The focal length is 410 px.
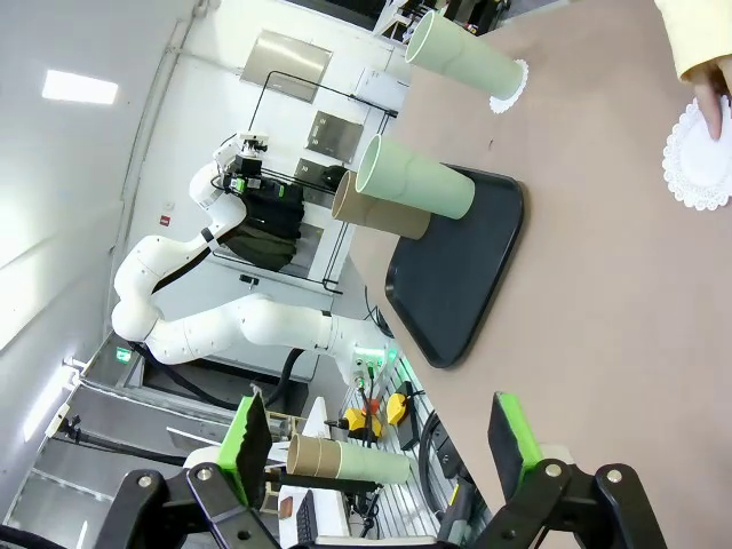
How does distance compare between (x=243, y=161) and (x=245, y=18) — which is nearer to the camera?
(x=243, y=161)

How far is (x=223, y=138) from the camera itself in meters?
3.886

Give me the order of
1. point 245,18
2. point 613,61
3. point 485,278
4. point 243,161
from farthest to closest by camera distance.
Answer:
point 245,18, point 243,161, point 485,278, point 613,61

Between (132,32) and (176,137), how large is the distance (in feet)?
4.902

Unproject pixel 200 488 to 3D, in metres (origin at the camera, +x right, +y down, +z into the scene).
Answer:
(-0.043, 0.051, 0.090)

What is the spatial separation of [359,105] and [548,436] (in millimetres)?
4250

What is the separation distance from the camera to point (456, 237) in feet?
1.960

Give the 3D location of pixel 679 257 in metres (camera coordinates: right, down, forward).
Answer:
(0.236, -0.024, 0.251)

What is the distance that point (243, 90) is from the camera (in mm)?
3749

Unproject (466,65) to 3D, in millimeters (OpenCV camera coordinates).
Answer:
(133, -305, 499)

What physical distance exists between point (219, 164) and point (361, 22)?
147.46 inches

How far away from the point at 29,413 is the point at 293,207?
3.115 metres

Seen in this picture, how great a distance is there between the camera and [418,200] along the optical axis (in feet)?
1.849

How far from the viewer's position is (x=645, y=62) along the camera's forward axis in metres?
0.302

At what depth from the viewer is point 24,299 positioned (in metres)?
2.060

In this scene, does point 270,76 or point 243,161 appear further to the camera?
point 270,76

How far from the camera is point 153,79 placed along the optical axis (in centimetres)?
324.3

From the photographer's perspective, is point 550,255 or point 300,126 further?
point 300,126

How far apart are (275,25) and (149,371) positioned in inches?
179.41

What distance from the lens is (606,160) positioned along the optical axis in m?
0.344

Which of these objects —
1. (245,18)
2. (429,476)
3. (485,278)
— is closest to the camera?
(485,278)

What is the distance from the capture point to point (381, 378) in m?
1.039

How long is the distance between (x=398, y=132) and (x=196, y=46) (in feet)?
12.088
